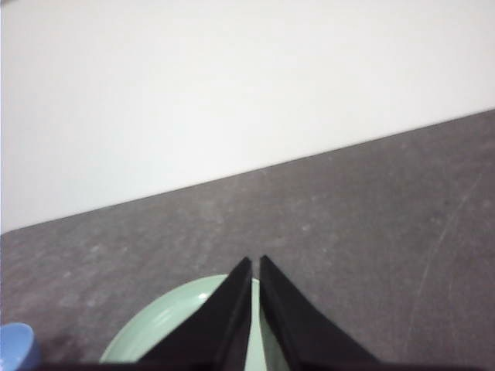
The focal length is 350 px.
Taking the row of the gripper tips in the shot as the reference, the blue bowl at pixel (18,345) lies below it.
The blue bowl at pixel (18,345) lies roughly 43.4 cm from the fingertips.
